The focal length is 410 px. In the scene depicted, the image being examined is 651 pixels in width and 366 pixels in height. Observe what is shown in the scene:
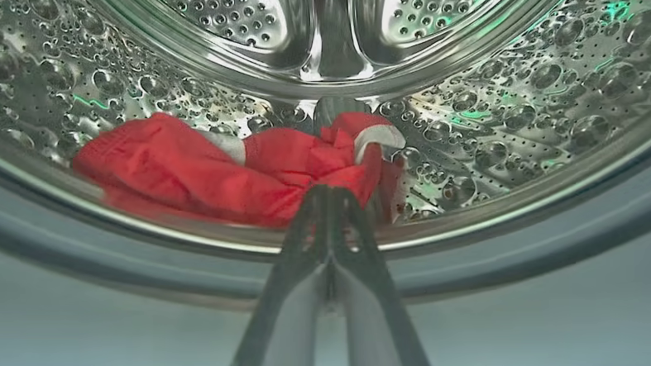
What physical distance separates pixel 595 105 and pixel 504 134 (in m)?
0.07

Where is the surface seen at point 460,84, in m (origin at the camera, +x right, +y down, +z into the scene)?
(0.135, -0.099, 0.401)

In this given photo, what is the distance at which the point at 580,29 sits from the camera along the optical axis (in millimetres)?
323

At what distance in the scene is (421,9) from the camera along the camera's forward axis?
1.336 ft

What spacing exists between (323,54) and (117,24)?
8.08 inches

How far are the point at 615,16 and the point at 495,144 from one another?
0.14 metres

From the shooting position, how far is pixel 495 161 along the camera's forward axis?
13.14 inches

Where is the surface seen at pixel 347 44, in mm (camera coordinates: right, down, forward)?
(24, -151, 432)

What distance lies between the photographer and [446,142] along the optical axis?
0.37 m

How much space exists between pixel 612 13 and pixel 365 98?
23.7cm

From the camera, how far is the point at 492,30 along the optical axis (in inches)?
15.87

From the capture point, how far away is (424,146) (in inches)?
14.89

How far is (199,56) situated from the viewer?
1.431 feet

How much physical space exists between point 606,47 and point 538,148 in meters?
0.10

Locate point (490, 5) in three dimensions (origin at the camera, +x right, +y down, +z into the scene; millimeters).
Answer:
(168, -181, 397)

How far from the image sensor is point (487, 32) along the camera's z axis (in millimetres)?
409

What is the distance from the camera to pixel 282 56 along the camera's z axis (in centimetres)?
45.0

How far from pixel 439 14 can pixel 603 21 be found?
6.06 inches
